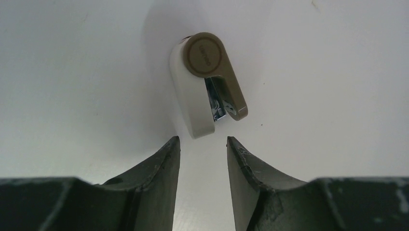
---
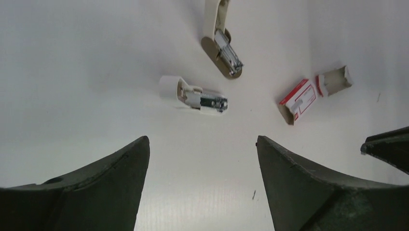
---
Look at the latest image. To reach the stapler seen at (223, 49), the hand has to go right.
